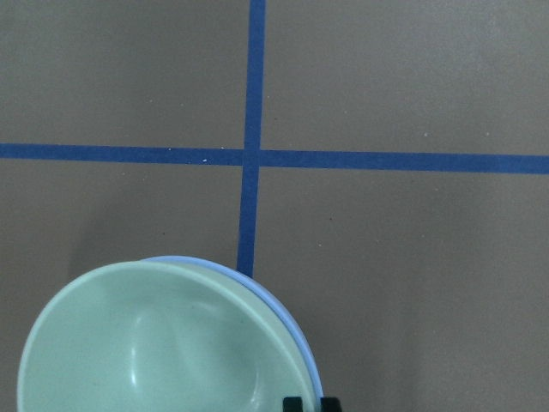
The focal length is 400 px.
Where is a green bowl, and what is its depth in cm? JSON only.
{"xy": [147, 336], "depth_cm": 21.2}
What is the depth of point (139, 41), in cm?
25.5
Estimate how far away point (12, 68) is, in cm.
26.9
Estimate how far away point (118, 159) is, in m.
0.25
